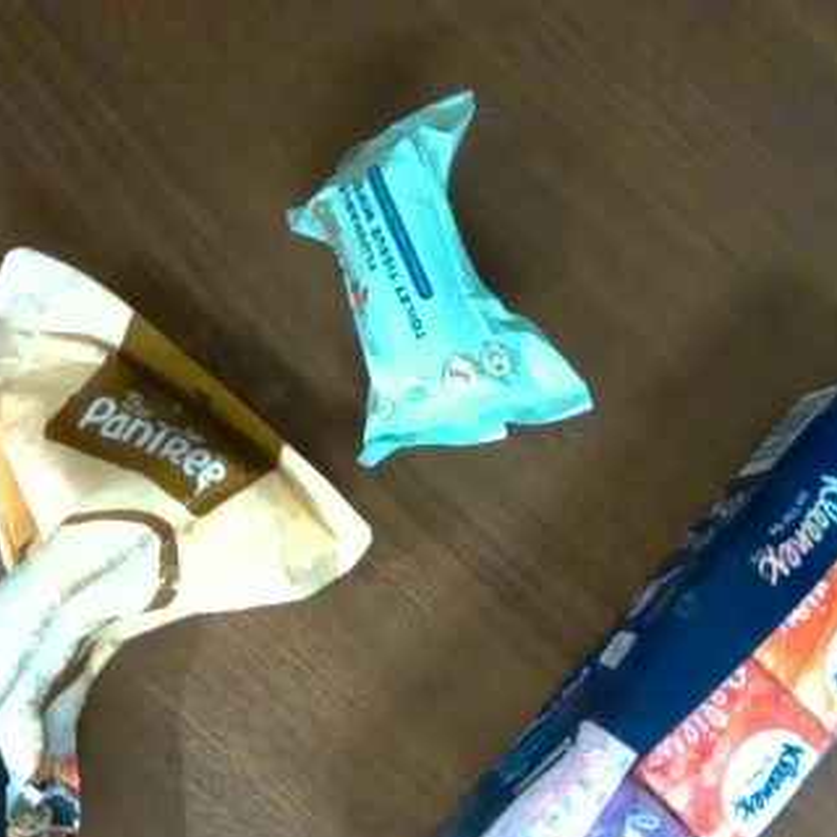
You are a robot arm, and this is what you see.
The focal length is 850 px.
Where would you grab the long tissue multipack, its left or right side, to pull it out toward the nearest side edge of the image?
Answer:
Right
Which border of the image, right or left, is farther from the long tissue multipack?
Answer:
Left
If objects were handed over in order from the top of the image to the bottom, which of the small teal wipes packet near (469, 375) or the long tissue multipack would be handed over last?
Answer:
The long tissue multipack
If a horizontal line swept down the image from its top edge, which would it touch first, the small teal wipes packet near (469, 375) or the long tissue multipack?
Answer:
The small teal wipes packet
